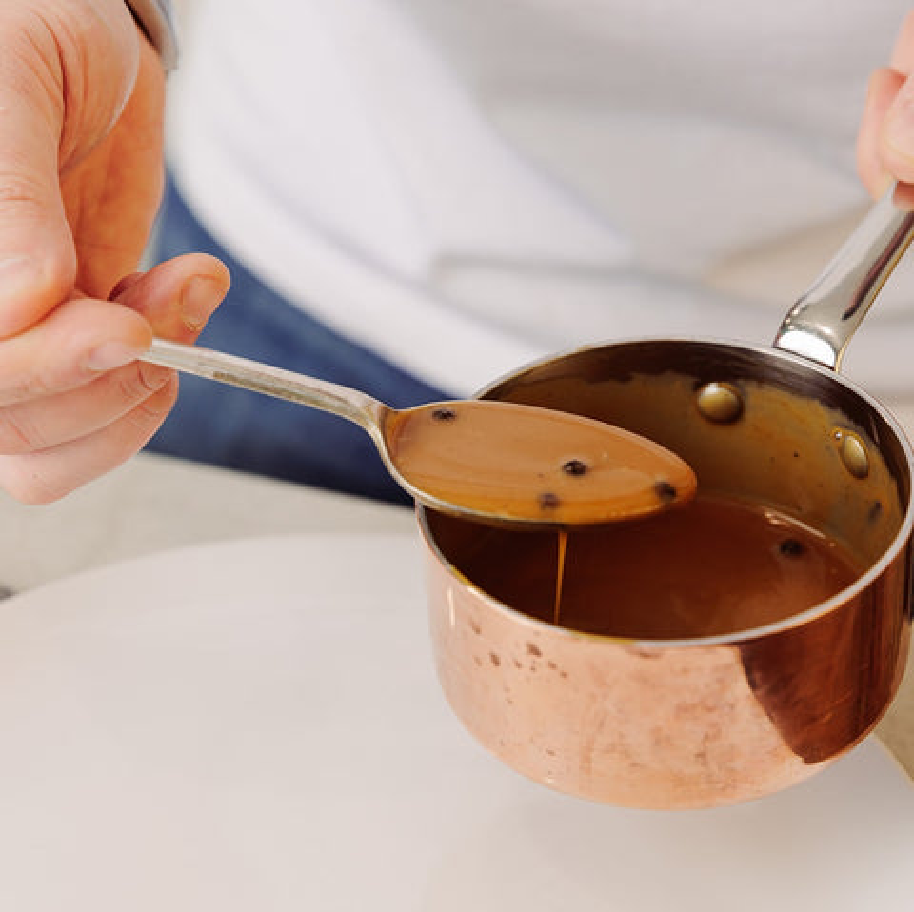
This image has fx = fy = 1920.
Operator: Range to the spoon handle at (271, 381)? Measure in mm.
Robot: 394 millimetres
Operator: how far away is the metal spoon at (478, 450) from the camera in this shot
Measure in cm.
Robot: 39.1 centimetres
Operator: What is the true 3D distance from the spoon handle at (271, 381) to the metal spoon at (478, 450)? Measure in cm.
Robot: 4.5 centimetres
